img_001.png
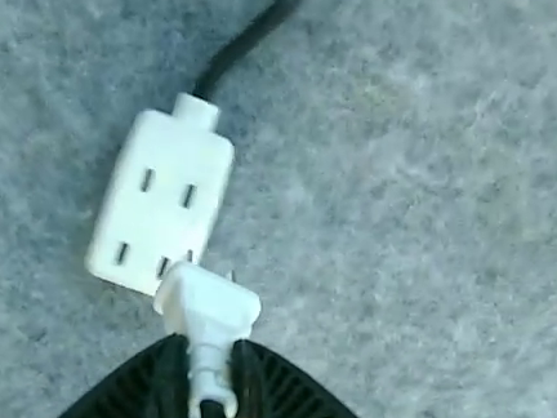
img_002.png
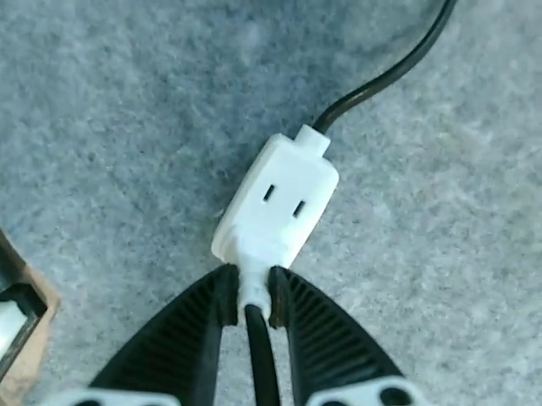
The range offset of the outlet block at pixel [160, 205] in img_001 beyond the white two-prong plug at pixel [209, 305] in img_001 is 3.0 cm.
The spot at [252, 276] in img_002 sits 12.1 cm from the camera.
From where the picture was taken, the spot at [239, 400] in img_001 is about 11.6 cm away.
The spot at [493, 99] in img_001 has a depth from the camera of 18.9 cm.
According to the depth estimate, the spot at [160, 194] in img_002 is 12.4 cm from the camera.
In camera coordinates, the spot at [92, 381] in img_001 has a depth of 18.9 cm.
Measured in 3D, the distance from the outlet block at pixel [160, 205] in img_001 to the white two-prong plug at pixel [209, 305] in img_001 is 4.2 cm.
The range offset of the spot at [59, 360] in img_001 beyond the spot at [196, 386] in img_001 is 6.9 cm.
